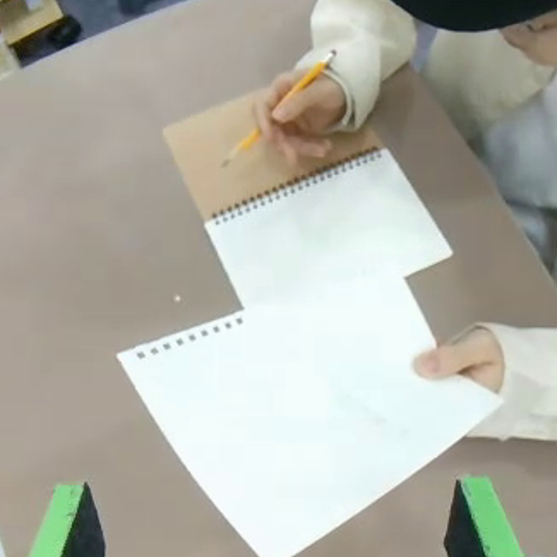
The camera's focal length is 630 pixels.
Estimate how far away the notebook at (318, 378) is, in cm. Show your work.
True span ≈ 25.7 cm
Edge pixels: (189, 468), (418, 309)
Apparent span = sqrt((418 - 189)^2 + (468 - 309)^2) = 279 px
Depth = focal length * true span / apparent span = 630 * 25.7 / 279 = 58.0 cm
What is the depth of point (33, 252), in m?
0.605
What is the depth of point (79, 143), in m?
0.648
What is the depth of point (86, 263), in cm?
60.1
